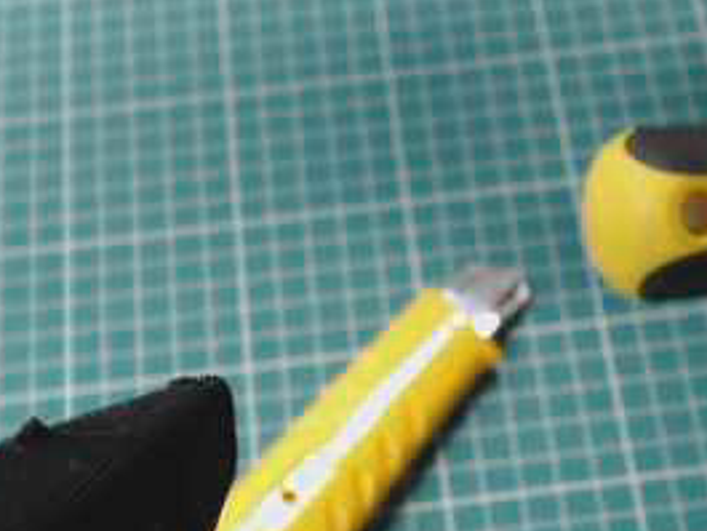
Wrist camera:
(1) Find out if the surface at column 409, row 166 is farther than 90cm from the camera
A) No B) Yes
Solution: A
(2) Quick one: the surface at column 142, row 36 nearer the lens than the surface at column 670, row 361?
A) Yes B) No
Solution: B
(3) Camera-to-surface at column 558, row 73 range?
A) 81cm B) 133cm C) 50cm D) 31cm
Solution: C
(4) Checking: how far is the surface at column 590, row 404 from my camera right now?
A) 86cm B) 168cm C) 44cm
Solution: C
